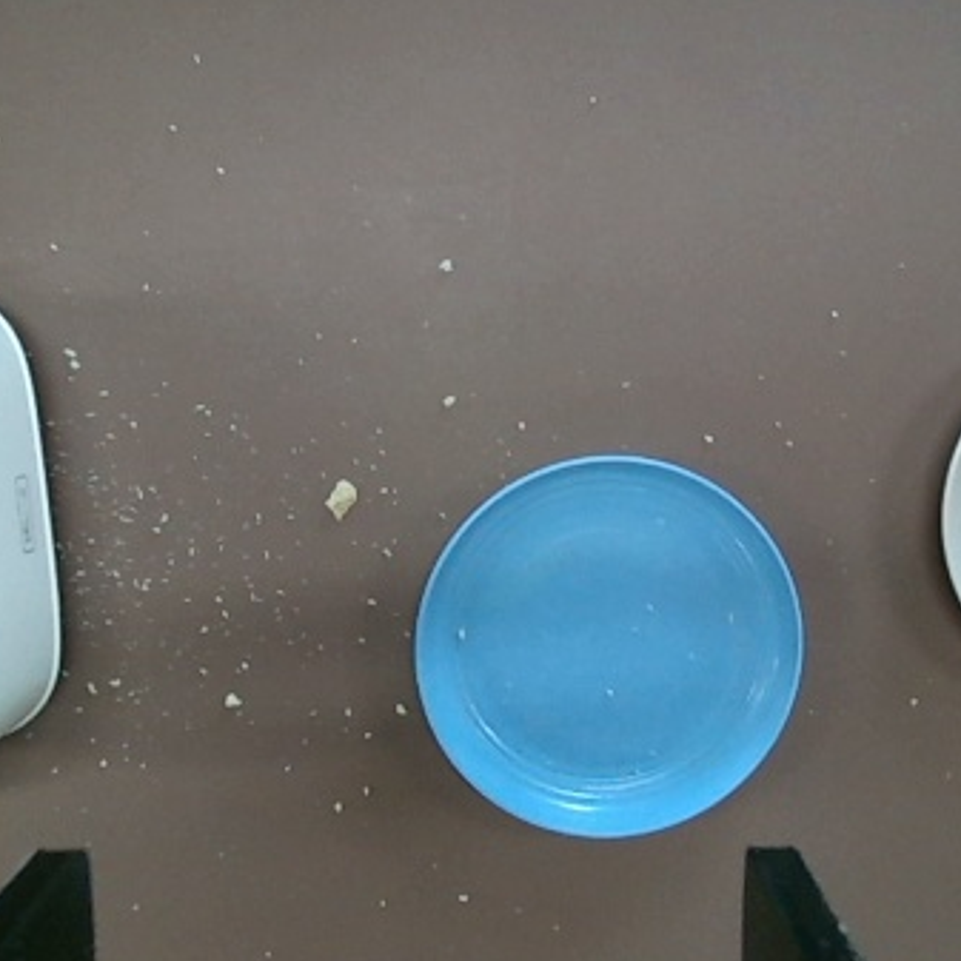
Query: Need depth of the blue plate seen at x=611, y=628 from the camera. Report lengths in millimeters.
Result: I'd say 577 millimeters.
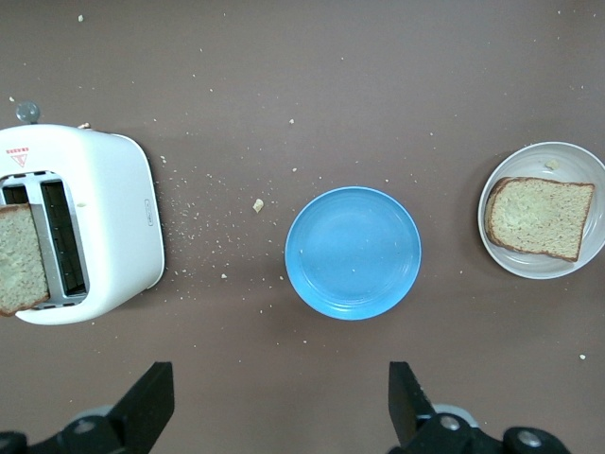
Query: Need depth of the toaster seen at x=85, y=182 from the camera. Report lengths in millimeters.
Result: I'd say 387 millimeters.
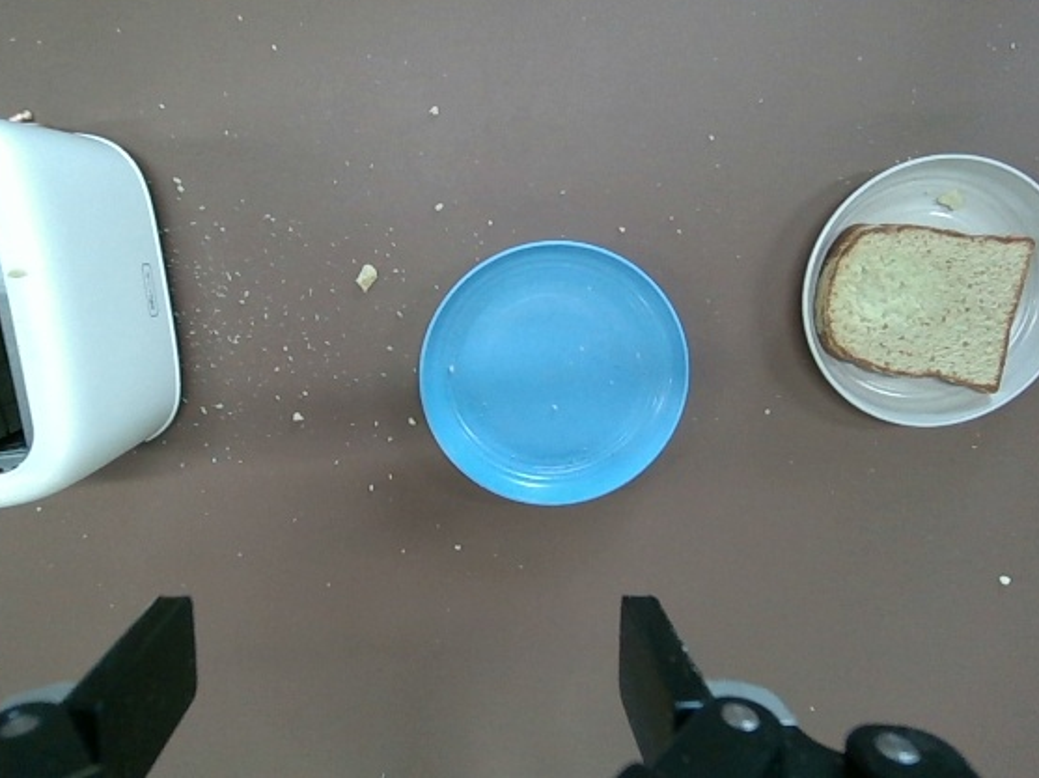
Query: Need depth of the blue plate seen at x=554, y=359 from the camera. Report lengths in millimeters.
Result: I'd say 546 millimeters.
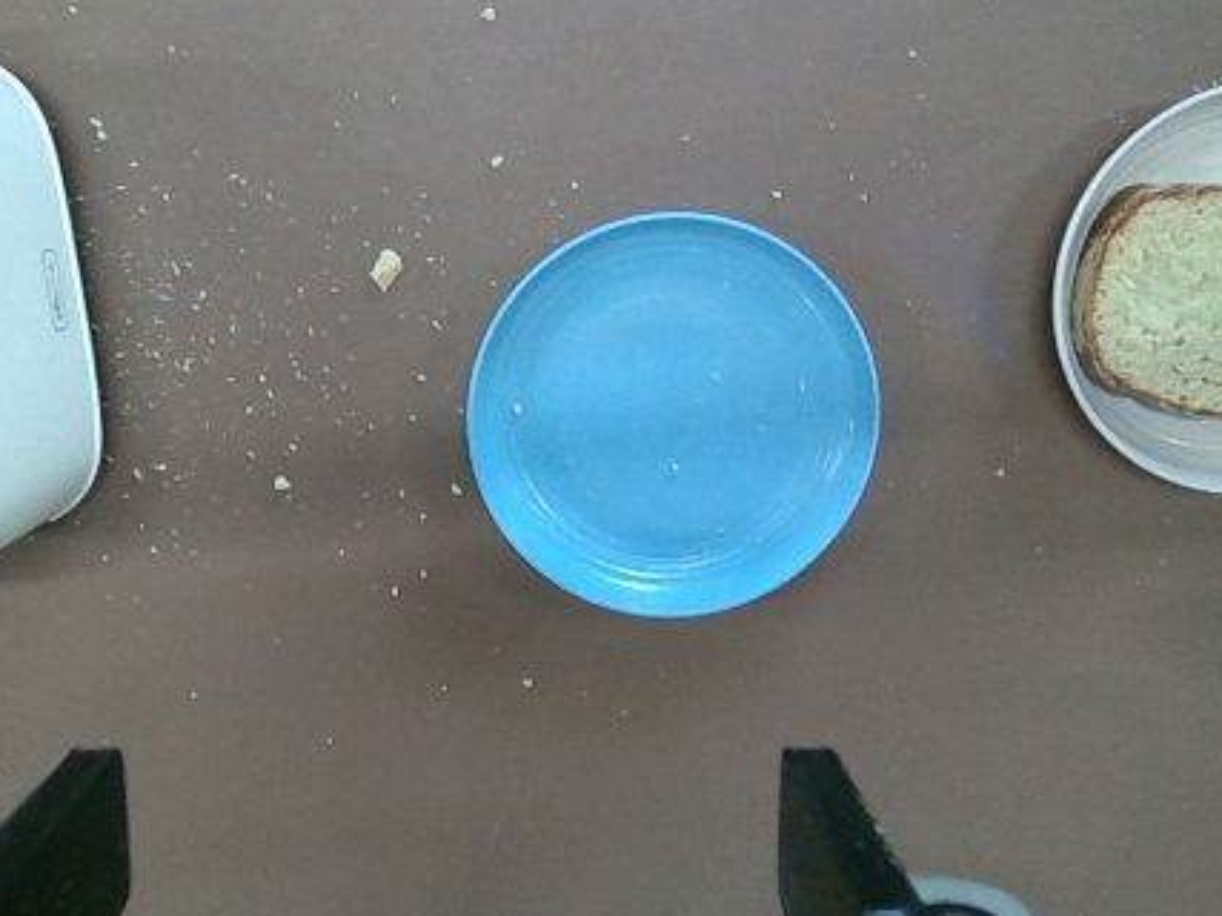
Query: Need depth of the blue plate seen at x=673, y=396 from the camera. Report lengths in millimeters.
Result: I'd say 547 millimeters.
